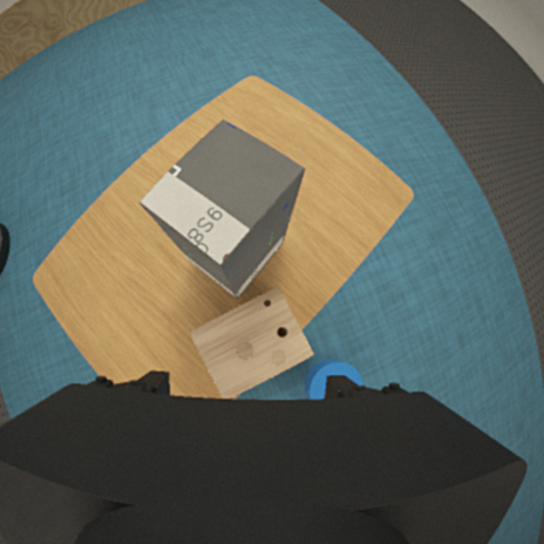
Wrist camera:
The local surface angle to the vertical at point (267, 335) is 90°.
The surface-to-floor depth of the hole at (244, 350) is 0.5 cm.
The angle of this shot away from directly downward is 13°.
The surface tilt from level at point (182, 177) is 0°.
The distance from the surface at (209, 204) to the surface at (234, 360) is 14.4 cm.
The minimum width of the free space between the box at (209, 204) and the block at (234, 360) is 0.8 cm.
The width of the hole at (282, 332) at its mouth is 0.9 cm.
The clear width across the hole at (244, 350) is 1.5 cm.
